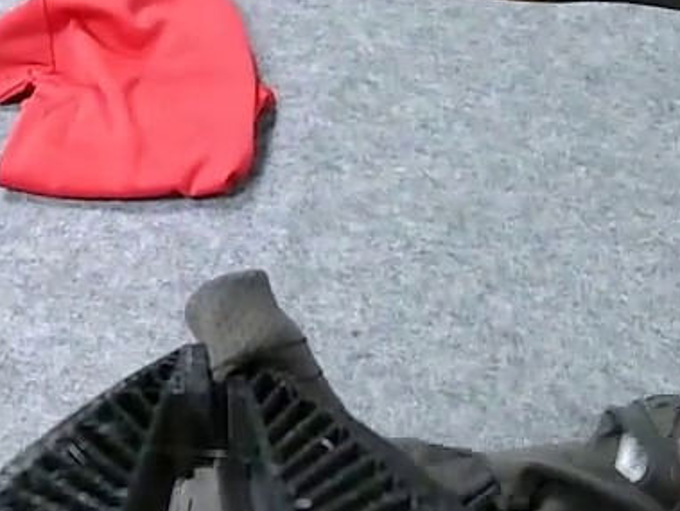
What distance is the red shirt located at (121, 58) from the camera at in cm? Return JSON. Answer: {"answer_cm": 58.8}
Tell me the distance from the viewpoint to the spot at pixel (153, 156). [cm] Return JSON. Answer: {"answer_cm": 52.9}
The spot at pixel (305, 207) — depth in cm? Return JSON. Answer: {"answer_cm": 50.7}
